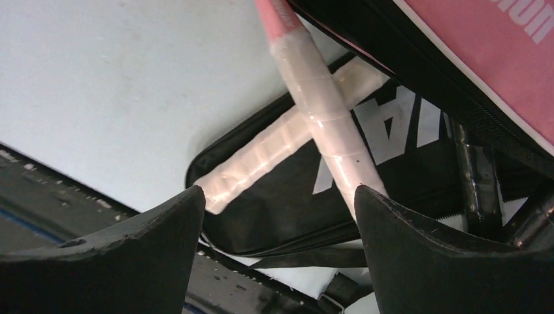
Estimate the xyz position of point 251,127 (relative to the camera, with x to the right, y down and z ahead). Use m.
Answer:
(-0.021, -0.022, 0.214)

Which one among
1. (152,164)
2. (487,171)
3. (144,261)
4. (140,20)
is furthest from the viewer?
(152,164)

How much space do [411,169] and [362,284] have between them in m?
0.107

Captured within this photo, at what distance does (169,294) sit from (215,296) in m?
0.176

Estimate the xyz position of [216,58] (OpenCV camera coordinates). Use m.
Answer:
(-0.048, -0.076, 0.215)

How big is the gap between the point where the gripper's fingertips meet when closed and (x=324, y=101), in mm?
54

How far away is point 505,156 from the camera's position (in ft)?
0.619

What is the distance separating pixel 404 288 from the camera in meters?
0.090

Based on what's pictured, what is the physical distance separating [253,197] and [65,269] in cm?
16.9

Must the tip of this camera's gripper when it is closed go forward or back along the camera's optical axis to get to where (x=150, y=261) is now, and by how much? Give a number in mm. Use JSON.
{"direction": "back", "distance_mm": 60}

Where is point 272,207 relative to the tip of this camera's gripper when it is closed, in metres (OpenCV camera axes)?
(-0.005, 0.021, 0.074)

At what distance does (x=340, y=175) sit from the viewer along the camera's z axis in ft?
0.513

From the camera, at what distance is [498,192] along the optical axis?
0.621 feet

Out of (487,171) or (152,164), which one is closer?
(487,171)

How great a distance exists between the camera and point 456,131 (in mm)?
190

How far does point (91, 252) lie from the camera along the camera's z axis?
67 millimetres

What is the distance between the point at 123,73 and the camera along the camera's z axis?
0.227 meters

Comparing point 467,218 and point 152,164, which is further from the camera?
point 152,164

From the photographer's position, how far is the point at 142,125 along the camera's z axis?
23.5 cm

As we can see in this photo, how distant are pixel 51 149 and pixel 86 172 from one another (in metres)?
0.038

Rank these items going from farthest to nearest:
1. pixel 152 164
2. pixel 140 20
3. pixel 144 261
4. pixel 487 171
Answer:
pixel 152 164, pixel 140 20, pixel 487 171, pixel 144 261

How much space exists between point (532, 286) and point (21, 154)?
35.2 cm

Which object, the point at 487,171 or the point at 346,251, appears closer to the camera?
the point at 487,171

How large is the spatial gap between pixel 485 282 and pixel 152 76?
0.785ft

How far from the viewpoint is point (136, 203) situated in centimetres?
25.2

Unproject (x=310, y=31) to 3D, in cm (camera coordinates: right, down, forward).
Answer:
(2.2, -9.0, 20.1)

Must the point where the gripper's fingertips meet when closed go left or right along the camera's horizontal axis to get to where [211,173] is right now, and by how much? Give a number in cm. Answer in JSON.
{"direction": "left", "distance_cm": 5.0}
